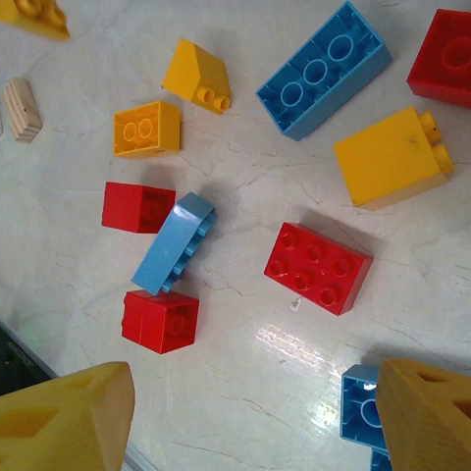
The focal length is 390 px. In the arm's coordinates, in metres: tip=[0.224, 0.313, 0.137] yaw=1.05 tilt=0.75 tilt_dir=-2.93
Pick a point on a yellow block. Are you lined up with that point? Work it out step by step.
Yellow block: pixel (392, 161)
Where the gripper would land if it went straight down: (381, 317)
Offset right in the picture: about 0.016 m
Offset up in the picture: about 0.071 m
Picture right, in the arm's axes = (cos(yaw), sin(yaw)) = (cos(1.05), sin(1.05)) = (0.498, 0.867)
Picture up, in the arm's axes = (-sin(yaw), cos(yaw)) = (-0.867, 0.498)
Move = offset right * picture right + offset up * picture up = 0.016 * (0.498, 0.867) + 0.071 * (-0.867, 0.498) = (-0.054, 0.049) m
New position = tip + move = (0.224, 0.313) + (-0.054, 0.049) = (0.170, 0.362) m
Length of the move = sqrt((-0.054)^2 + 0.049^2) = 0.073 m
Lined up (within 0.02 m)? 0.073 >= 0.02, so no
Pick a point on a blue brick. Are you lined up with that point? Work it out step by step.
Blue brick: pixel (344, 54)
Where the gripper would land if it went straight down: (381, 317)
Offset right in the picture: about -0.009 m
Offset up in the picture: about 0.136 m
Picture right, in the arm's axes = (cos(yaw), sin(yaw)) = (cos(1.05), sin(1.05)) = (0.498, 0.867)
Picture up, in the arm's axes = (-sin(yaw), cos(yaw)) = (-0.867, 0.498)
Move = offset right * picture right + offset up * picture up = -0.009 * (0.498, 0.867) + 0.136 * (-0.867, 0.498) = (-0.122, 0.060) m
New position = tip + move = (0.224, 0.313) + (-0.122, 0.060) = (0.102, 0.373) m
Length of the move = sqrt((-0.122)^2 + 0.060^2) = 0.136 m
Lined up (within 0.02 m)? 0.136 >= 0.02, so no
